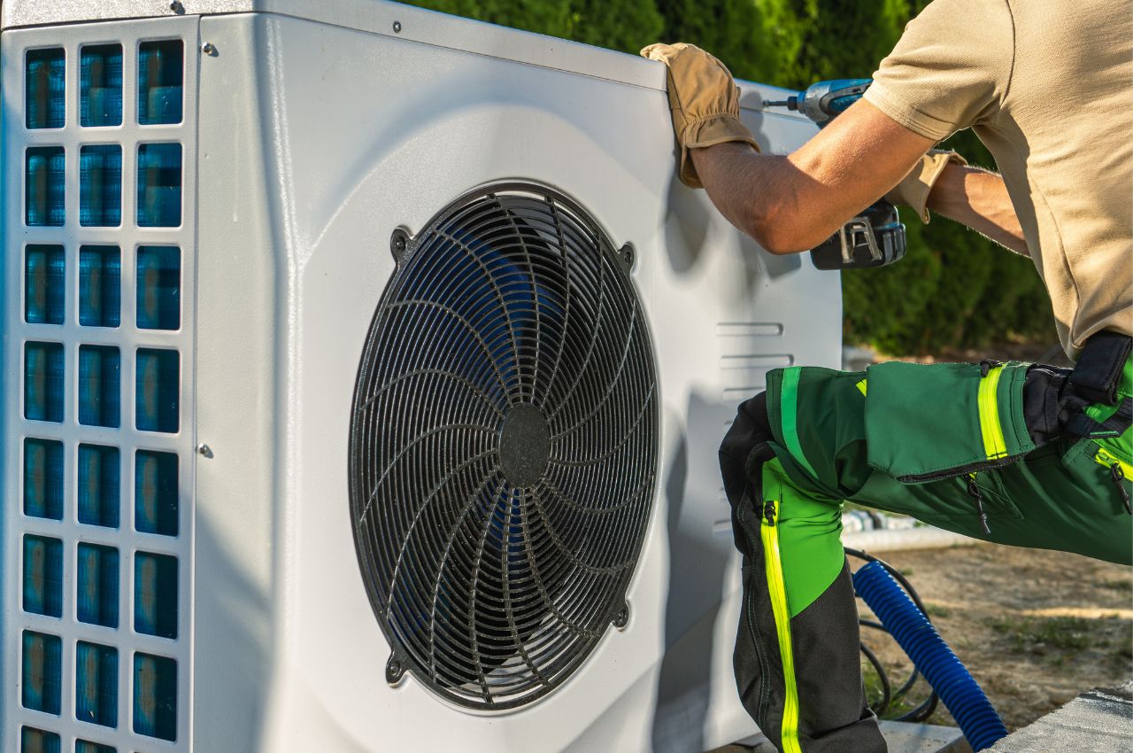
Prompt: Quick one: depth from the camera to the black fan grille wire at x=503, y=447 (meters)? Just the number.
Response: 1.821

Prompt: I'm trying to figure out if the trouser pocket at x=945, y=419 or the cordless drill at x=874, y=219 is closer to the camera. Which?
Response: trouser pocket

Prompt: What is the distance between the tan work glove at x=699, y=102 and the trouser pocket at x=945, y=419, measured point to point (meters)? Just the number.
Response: 0.470

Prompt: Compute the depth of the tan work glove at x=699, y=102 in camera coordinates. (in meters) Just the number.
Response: 2.047

